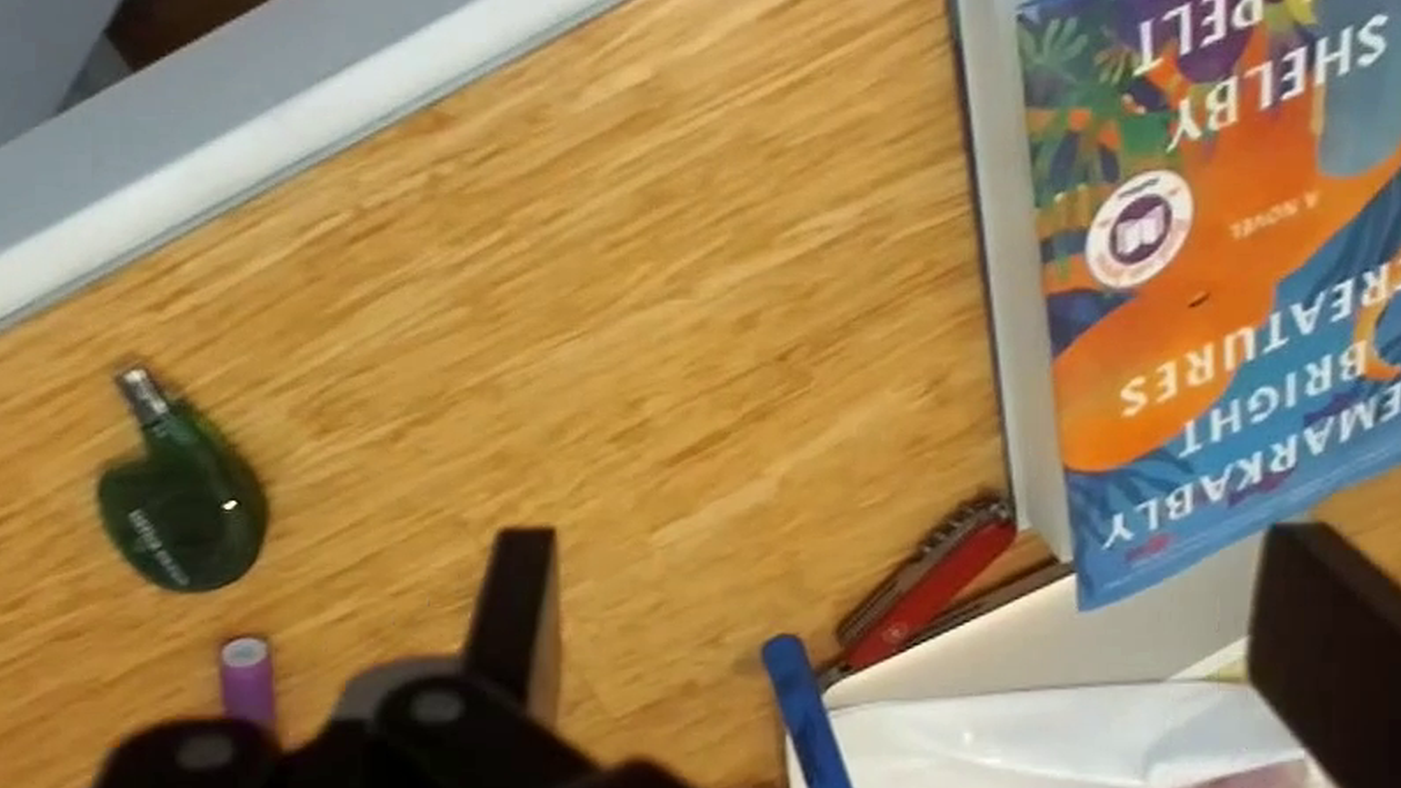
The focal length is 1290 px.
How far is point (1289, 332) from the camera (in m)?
0.444
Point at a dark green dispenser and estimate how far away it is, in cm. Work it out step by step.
Location: (185, 505)
Edges: (112, 542), (221, 432)
Size in the image = √((221 − 112)² + (542 − 432)²) = 155 px
Physical size ≈ 5.2 cm
Distance = focal length × physical size / size in the image = 1290 × 5.2 / 155 = 43.3 cm
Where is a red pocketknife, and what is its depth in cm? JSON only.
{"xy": [929, 591], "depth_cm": 51.9}
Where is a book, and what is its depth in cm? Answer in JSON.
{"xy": [1257, 230], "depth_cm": 41.6}
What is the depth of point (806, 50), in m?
0.396
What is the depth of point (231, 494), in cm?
43.4
